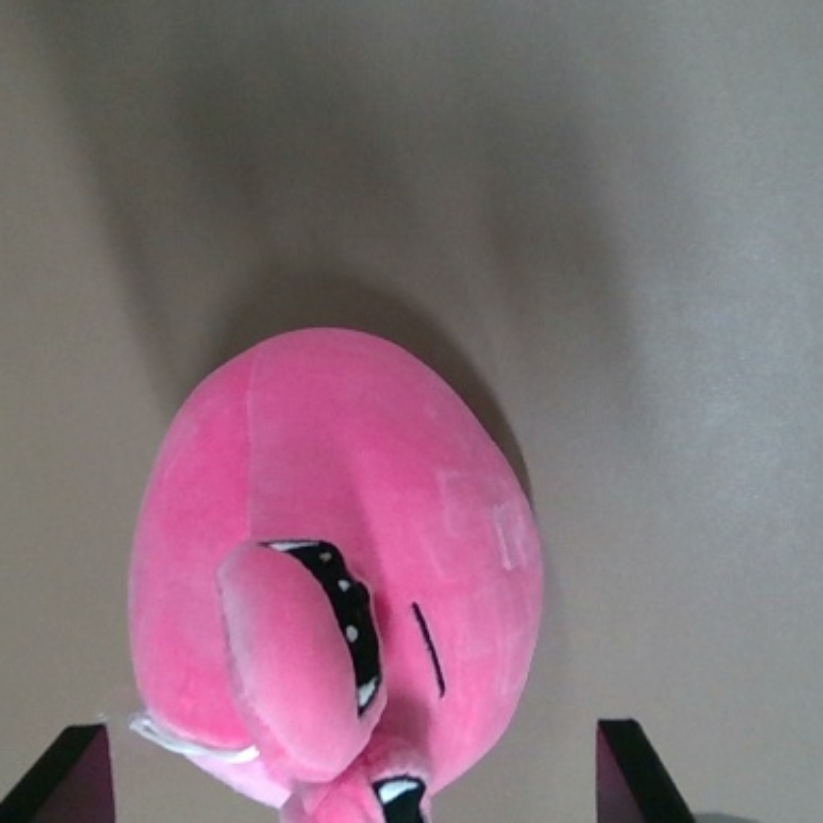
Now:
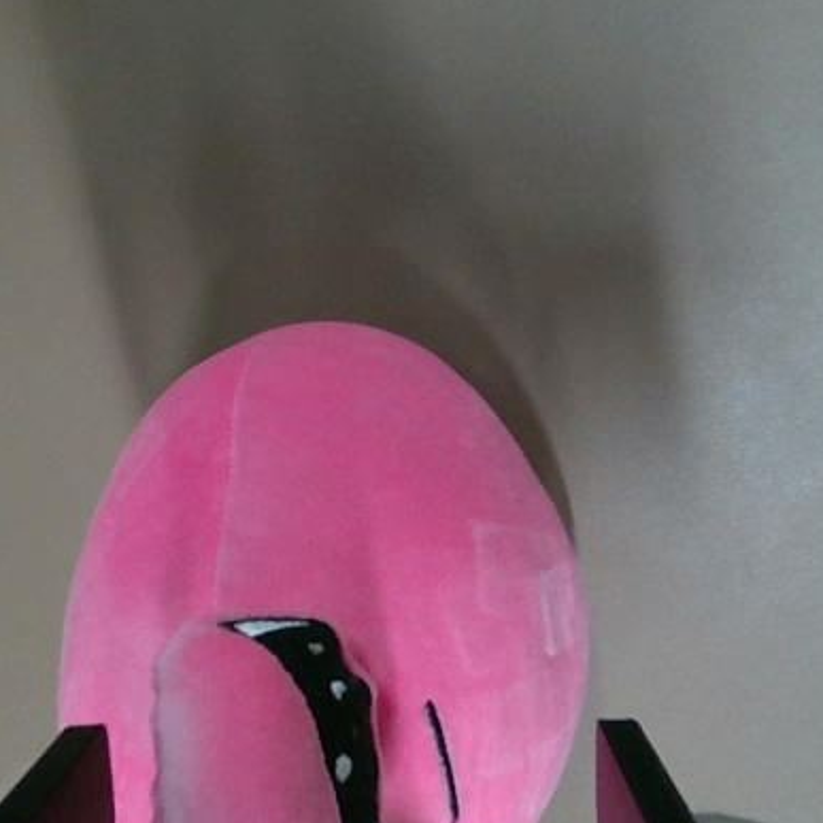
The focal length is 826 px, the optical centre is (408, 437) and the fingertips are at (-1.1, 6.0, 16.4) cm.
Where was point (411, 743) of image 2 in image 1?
[403, 633]
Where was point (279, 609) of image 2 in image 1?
[297, 536]
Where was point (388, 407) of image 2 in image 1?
[366, 389]
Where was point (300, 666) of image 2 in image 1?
[316, 567]
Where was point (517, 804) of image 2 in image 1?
[491, 682]
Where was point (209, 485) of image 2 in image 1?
[235, 459]
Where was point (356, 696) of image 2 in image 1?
[357, 591]
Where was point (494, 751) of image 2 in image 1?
[467, 639]
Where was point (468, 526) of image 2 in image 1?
[434, 473]
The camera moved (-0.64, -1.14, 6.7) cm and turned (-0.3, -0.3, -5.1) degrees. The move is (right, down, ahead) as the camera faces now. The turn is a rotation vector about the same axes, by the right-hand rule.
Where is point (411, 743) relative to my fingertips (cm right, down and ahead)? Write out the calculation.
Match in image 1: (403, 633)
Lens distortion: small
Without the rotation = (403, 633) rotated by (0.3, 0.3, 5.1) degrees = (390, 627)
Disparity in y = 627 - 743 = -116 px
Pixels from centre = 627 - 437 = 190 px
Depth = (focal length * move down - pixels from centre * move ahead) / disparity = (826 * (-1.14) - 190 * 6.7) / (-116) = (-941.64 - 1273) / (-116) = -2214.64 / (-116) = 19.1 cm
Right of the camera = (x - centre x) * depth / focal length = (411 - 408) * 19.1 / 826 = 0.1 cm
Down from the camera = (y - centre y) * depth / focal length = (743 - 437) * 19.1 / 826 = 7.1 cm
Offset = (right, down, depth) - fingertips = (0.1, 7.1, 19.1) - (-1.1, 6.0, 16.4) = (1.2, 1.1, 2.7) cm
If I closed now, would that point be between the fingertips? no
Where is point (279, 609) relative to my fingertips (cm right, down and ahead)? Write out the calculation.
Match in image 1: (297, 536)
Lens distortion: small
Without the rotation = (297, 536) rotated by (0.3, 0.3, 5.1) degrees = (293, 522)
Disparity in y = 522 - 609 = -87 px
Pixels from centre = 522 - 437 = 85 px
Depth = (focal length * move down - pixels from centre * move ahead) / disparity = (826 * (-1.14) - 85 * 6.7) / (-87) = (-941.64 - 569.5) / (-87) = -1511.14 / (-87) = 17.4 cm
Right of the camera = (x - centre x) * depth / focal length = (279 - 408) * 17.4 / 826 = -2.7 cm
Down from the camera = (y - centre y) * depth / focal length = (609 - 437) * 17.4 / 826 = 3.6 cm
Offset = (right, down, depth) - fingertips = (-2.7, 3.6, 17.4) - (-1.1, 6.0, 16.4) = (-1.6, -2.4, 1.0) cm
If I closed now, would that point be between the fingertips? no
